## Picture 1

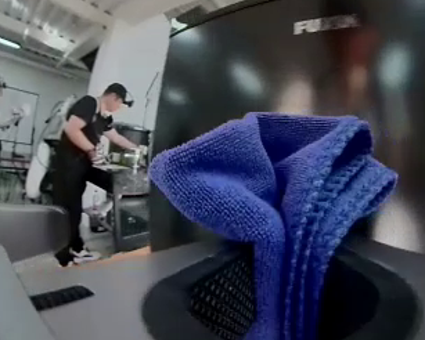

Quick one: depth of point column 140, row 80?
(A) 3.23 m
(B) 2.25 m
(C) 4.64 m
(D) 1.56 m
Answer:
A
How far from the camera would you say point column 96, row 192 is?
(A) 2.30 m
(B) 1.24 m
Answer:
A
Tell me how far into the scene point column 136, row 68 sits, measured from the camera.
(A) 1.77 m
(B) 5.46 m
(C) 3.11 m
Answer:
C
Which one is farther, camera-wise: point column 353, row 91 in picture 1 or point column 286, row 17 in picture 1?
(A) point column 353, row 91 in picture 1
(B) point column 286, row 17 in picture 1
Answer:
B
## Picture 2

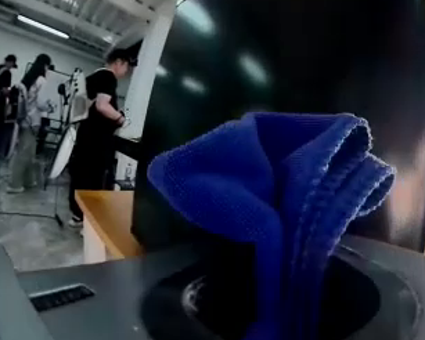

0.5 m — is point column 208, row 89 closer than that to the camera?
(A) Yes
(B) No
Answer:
A
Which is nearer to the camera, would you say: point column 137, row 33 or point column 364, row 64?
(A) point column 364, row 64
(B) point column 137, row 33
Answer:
A
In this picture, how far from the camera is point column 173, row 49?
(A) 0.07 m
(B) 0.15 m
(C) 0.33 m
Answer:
C
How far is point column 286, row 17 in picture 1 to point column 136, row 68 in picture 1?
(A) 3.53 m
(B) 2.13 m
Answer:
A
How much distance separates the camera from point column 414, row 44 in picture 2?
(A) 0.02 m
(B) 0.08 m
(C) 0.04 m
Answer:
B
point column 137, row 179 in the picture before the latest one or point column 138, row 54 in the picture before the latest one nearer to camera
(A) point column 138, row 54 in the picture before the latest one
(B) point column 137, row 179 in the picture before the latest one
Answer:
B
